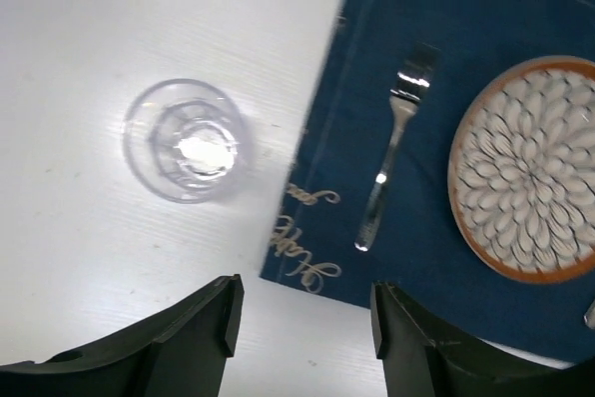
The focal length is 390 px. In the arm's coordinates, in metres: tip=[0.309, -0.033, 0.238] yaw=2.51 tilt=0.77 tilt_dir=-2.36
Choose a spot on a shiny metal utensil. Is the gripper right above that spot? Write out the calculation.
Shiny metal utensil: at (415, 74)
Going straight down, the gripper lands at: (276, 232)
Error right in the picture ≈ 0.130 m
Error up in the picture ≈ 0.148 m
Picture right, in the arm's axes = (cos(yaw), sin(yaw)) = (cos(2.51), sin(2.51)) = (-0.807, 0.590)
Picture up, in the arm's axes = (-sin(yaw), cos(yaw)) = (-0.590, -0.807)
Move = error right × picture right + error up × picture up = 0.130 × (-0.807, 0.590) + 0.148 × (-0.590, -0.807) = (-0.192, -0.043) m
Goal = tip + move = (0.309, -0.033) + (-0.192, -0.043) = (0.117, -0.076) m
Distance to move = √((-0.192)² + (-0.043)²) = 0.197 m
Lined up (within 0.02 m)? 0.197 ≥ 0.02, so no
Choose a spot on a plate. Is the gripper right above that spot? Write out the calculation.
Plate: at (544, 167)
Going straight down, the gripper lands at: (276, 232)
Error right in the picture ≈ 0.267 m
Error up in the picture ≈ 0.067 m
Picture right, in the arm's axes = (cos(yaw), sin(yaw)) = (cos(2.51), sin(2.51)) = (-0.807, 0.590)
Picture up, in the arm's axes = (-sin(yaw), cos(yaw)) = (-0.590, -0.807)
Move = error right × picture right + error up × picture up = 0.267 × (-0.807, 0.590) + 0.067 × (-0.590, -0.807) = (-0.255, 0.103) m
Goal = tip + move = (0.309, -0.033) + (-0.255, 0.103) = (0.054, 0.070) m
Distance to move = √((-0.255)² + 0.103²) = 0.275 m
Lined up (within 0.02 m)? 0.275 ≥ 0.02, so no
